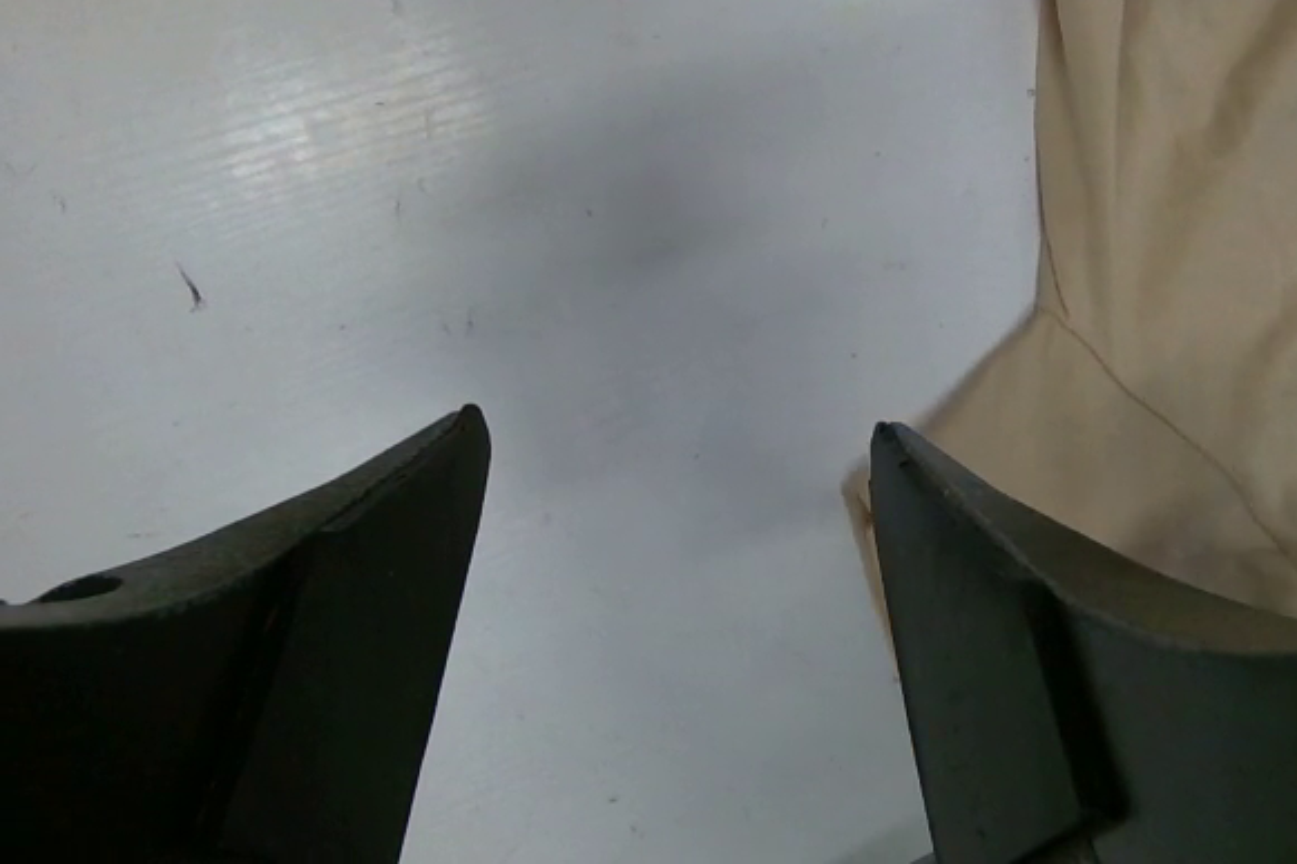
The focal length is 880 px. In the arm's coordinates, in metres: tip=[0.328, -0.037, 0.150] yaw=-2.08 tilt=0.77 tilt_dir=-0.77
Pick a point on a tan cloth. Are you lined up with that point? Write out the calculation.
Tan cloth: pixel (1208, 400)
Going straight down, the gripper lands at: (594, 328)
Gap right in the image ≈ 0.245 m
Gap up in the image ≈ -0.035 m
Image right, in the arm's axes = (cos(yaw), sin(yaw)) = (cos(-2.08), sin(-2.08)) = (-0.487, -0.873)
Image up, in the arm's axes = (-sin(yaw), cos(yaw)) = (0.873, -0.487)
Move = gap right · image right + gap up · image up = 0.245 · (-0.487, -0.873) + (-0.035) · (0.873, -0.487) = (-0.150, -0.197) m
Target = tip + move = (0.328, -0.037) + (-0.150, -0.197) = (0.178, -0.234) m
Length of the move = √((-0.150)² + (-0.197)²) = 0.248 m
Lined up (within 0.02 m)? 0.248 ≥ 0.02, so no
